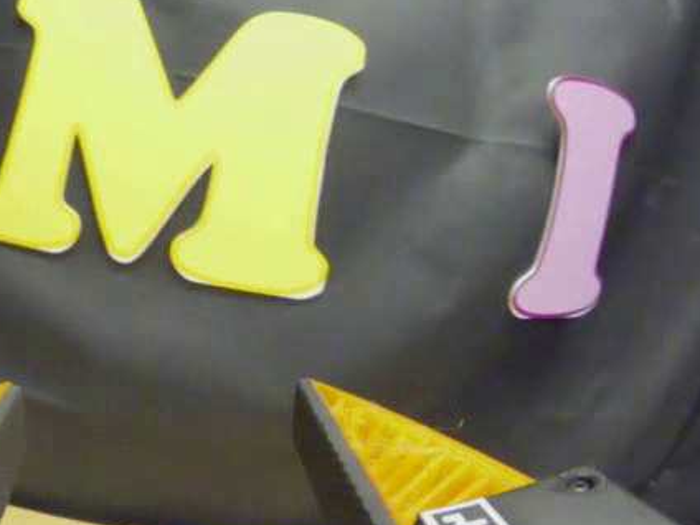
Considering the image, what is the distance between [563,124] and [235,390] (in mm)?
505

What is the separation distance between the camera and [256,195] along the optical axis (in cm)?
51.0

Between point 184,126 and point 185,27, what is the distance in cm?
12.4

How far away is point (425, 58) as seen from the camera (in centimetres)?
55.5

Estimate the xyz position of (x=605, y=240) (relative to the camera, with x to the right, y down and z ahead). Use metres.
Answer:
(0.341, -0.016, 0.642)

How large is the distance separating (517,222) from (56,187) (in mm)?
500

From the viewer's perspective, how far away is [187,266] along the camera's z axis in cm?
50.1

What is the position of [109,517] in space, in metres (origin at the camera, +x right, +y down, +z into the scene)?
(-0.264, 0.387, 0.561)

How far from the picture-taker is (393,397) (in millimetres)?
599

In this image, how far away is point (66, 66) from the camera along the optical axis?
440mm

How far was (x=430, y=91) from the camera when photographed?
0.556 metres

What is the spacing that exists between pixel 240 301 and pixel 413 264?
18.6cm

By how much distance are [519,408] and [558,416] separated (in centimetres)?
9.8

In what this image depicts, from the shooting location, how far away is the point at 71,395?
19.60 inches

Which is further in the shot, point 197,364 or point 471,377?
point 471,377

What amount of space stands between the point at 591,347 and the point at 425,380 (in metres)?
0.271

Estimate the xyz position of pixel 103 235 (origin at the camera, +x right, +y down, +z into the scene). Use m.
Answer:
(-0.238, -0.026, 0.474)

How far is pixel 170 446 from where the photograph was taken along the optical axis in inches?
21.90

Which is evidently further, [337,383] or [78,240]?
[337,383]

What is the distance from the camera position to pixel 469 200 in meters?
0.574
